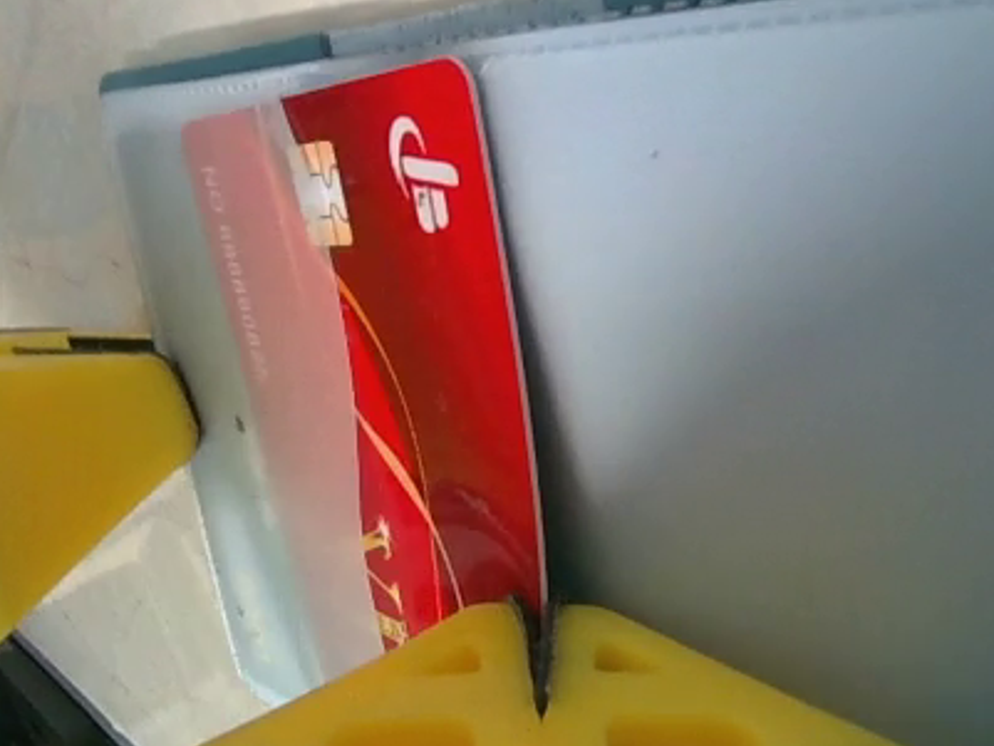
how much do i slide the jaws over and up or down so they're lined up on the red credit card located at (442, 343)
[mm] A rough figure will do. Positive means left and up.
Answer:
[10, 25]
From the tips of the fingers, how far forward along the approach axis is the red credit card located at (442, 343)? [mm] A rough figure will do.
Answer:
18
